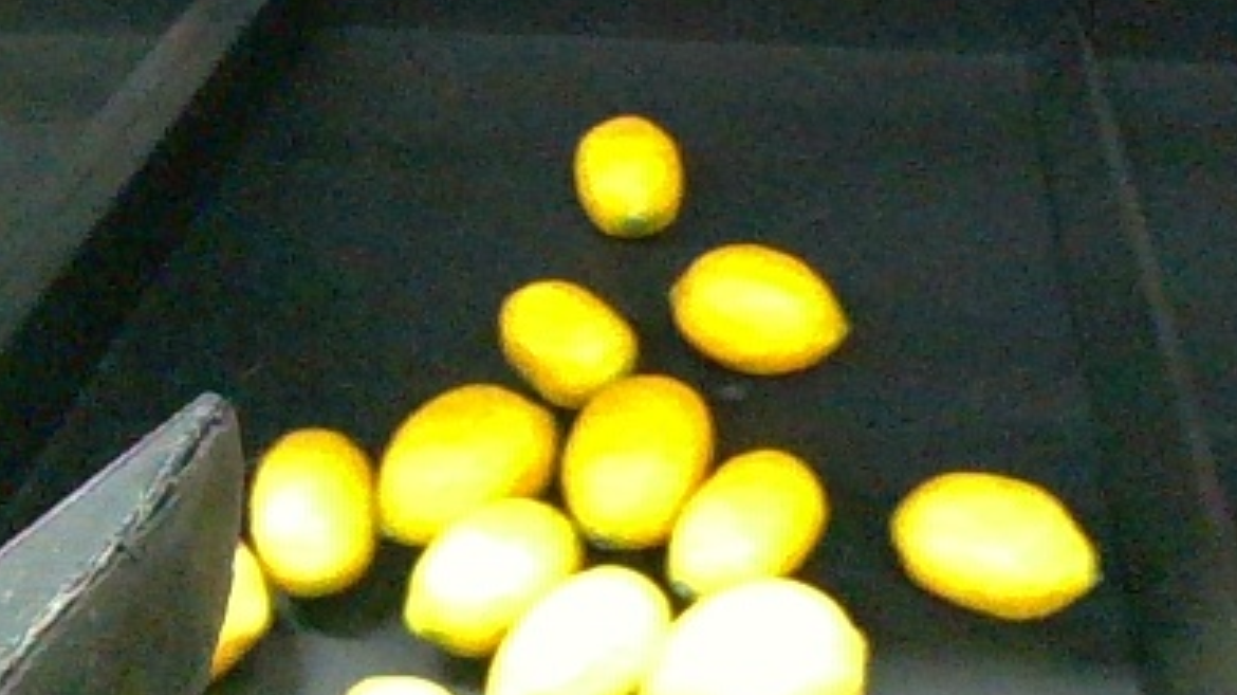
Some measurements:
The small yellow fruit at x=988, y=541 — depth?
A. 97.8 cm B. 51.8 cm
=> B. 51.8 cm
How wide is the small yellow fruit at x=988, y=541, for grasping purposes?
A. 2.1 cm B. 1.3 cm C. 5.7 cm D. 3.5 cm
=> C. 5.7 cm
